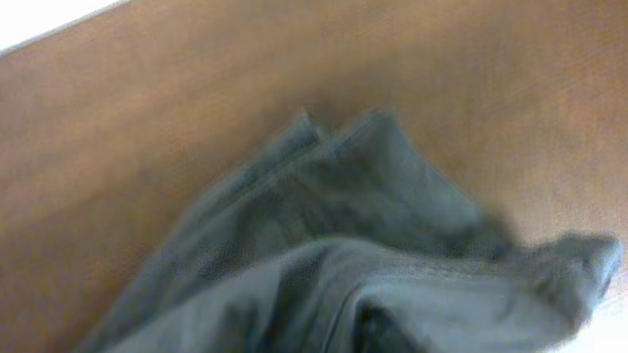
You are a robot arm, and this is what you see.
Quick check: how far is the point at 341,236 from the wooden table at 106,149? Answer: 18.2 cm
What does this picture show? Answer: It is a blurry close view of dark bluish-grey cloth bunched up on a brown, wood-like surface.
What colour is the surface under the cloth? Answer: Brown
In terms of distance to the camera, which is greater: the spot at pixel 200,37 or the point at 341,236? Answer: The spot at pixel 200,37, I'd say.
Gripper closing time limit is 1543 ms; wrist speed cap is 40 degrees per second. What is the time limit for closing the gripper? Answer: 1543 ms
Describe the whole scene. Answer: A crumpled piece of dark grey-blue fabric lies on a brown surface that looks like wood. The picture is blurry, and there are bright white areas in the top left and bottom right corners.
